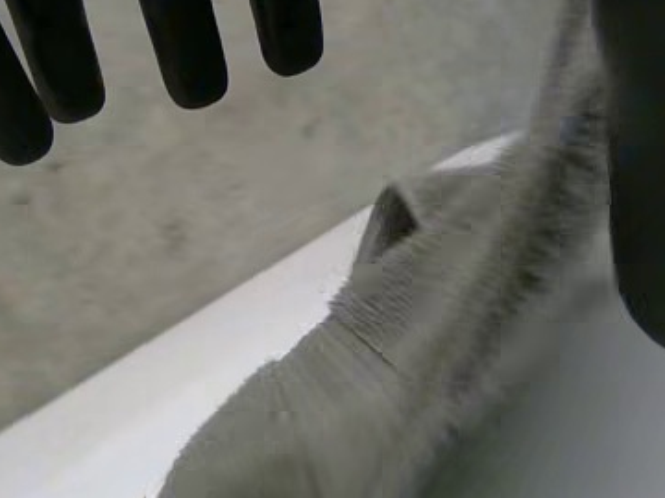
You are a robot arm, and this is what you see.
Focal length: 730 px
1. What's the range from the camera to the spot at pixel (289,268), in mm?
Looks like 671 mm.
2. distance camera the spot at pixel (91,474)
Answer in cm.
The spot at pixel (91,474) sits about 37.4 cm away.
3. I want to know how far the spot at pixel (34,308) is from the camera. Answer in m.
Somewhere near 0.551 m.
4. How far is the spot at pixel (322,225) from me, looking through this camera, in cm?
I'd estimate 76.4 cm.
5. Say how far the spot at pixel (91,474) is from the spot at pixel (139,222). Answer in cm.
Looks like 28.9 cm.
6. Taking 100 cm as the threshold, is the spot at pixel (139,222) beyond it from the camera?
No.
